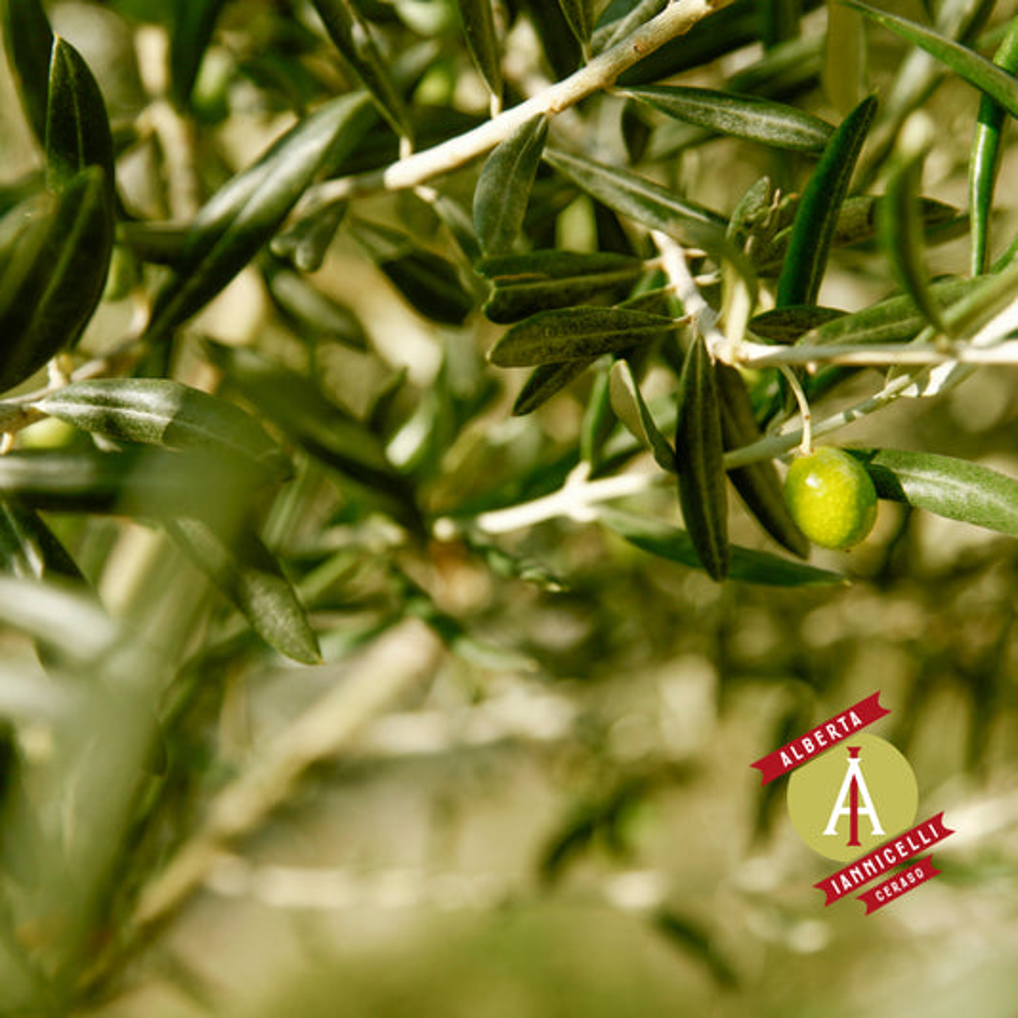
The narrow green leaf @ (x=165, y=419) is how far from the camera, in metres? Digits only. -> 0.249
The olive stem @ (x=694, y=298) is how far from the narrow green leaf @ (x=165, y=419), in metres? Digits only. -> 0.107
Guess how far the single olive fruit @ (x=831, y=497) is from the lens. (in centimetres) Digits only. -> 24.6
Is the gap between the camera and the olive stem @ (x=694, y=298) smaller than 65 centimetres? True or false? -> true
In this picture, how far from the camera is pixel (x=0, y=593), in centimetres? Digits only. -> 23.6
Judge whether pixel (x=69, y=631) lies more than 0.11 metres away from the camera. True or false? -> true
